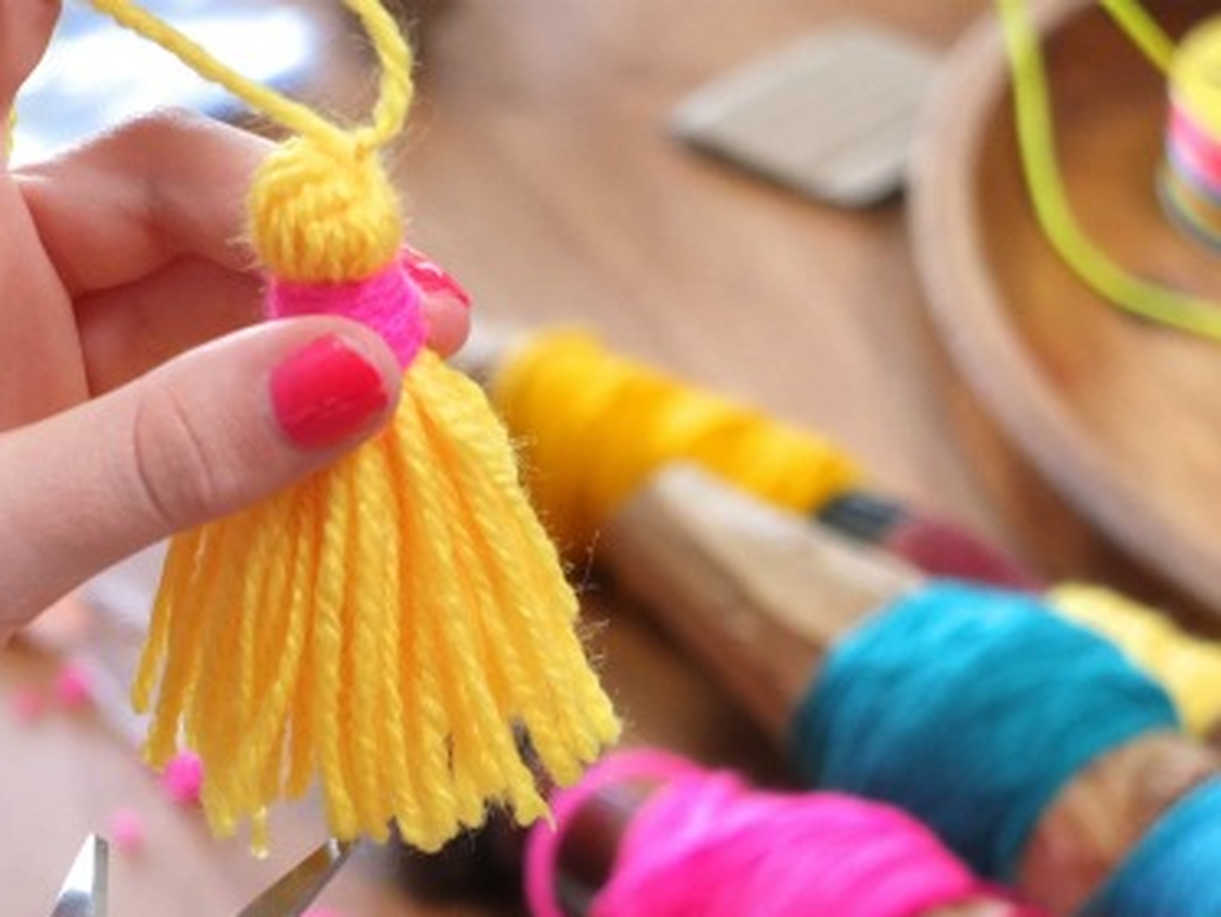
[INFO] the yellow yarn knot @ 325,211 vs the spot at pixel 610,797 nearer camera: The yellow yarn knot @ 325,211.
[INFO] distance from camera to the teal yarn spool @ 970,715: 56.7 cm.
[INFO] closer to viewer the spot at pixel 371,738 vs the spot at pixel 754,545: The spot at pixel 371,738.
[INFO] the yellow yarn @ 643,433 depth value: 63.9 cm.
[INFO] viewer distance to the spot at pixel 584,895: 57.3 cm.
